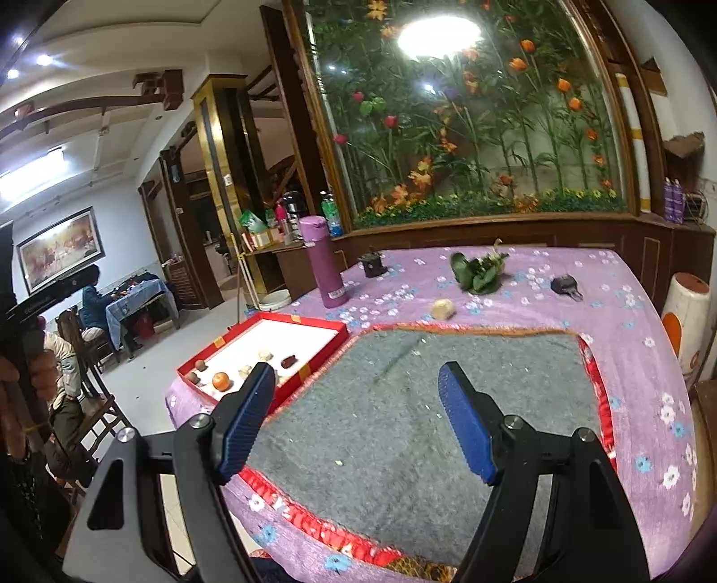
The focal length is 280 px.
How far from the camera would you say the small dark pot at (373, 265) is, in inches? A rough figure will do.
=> ~31 inches
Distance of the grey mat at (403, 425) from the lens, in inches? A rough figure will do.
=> ~11 inches
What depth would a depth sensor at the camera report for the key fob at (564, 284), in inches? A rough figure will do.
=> ~17 inches
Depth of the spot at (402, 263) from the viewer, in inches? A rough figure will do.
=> ~34 inches
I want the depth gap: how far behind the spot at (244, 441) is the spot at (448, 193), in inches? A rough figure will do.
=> ~54 inches
